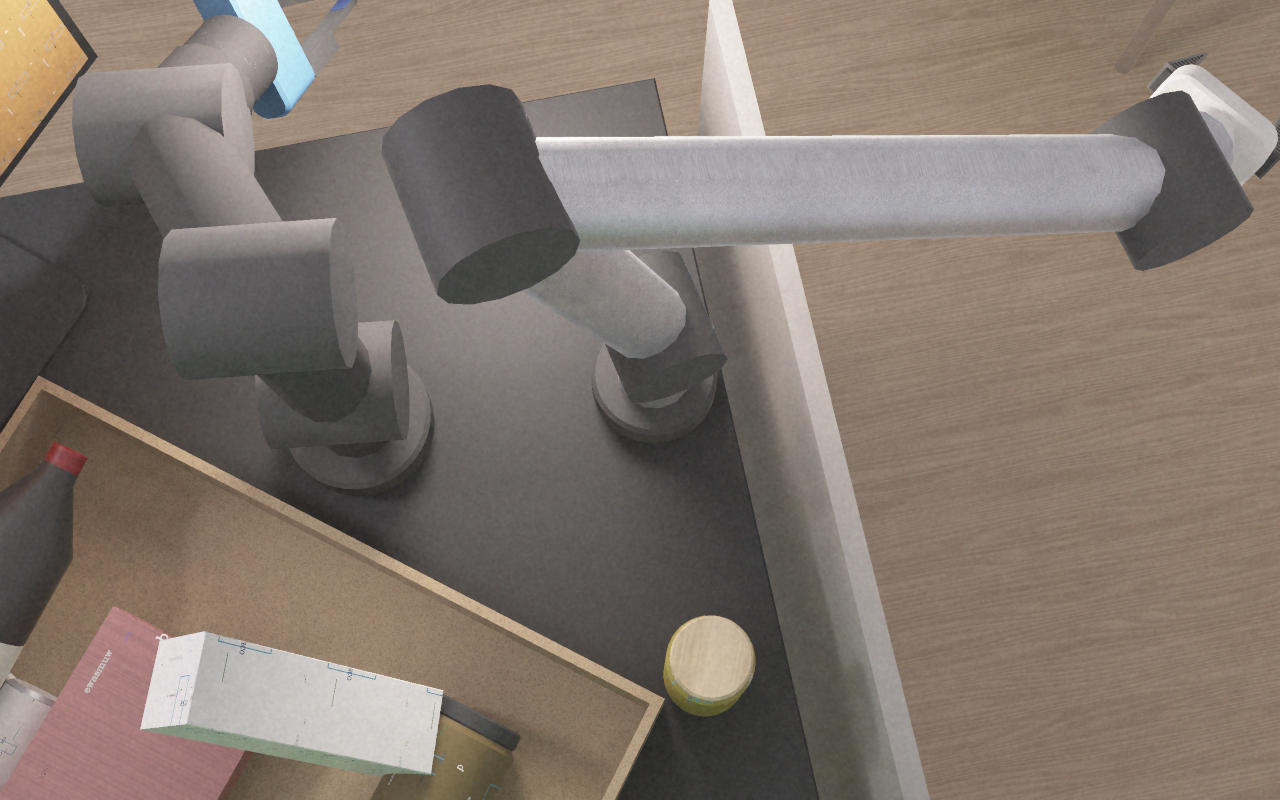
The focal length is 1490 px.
Between pixel x=154, y=53 and pixel x=530, y=769, the nearer to the camera turns out to be pixel x=530, y=769.
The scene depth at the jar seen at x=708, y=665 is 1.15 metres.
The depth of the box seen at x=291, y=706 is 1.10 metres.
The Euclidean distance from the box seen at x=291, y=706 to the jar seen at x=708, y=665 measures 0.31 metres.
A straight line from pixel x=530, y=769 to pixel x=1019, y=91 would be 1.62 metres long.
